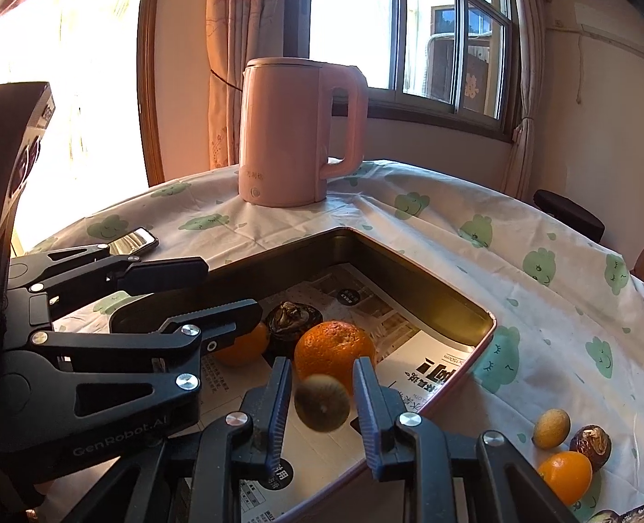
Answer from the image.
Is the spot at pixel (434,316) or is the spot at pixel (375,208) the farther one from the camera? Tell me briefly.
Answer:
The spot at pixel (375,208), I'd say.
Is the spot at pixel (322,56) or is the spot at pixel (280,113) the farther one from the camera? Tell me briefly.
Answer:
The spot at pixel (322,56), I'd say.
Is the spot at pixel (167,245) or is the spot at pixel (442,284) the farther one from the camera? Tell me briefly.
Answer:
The spot at pixel (167,245), I'd say.
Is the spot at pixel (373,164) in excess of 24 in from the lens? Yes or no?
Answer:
no
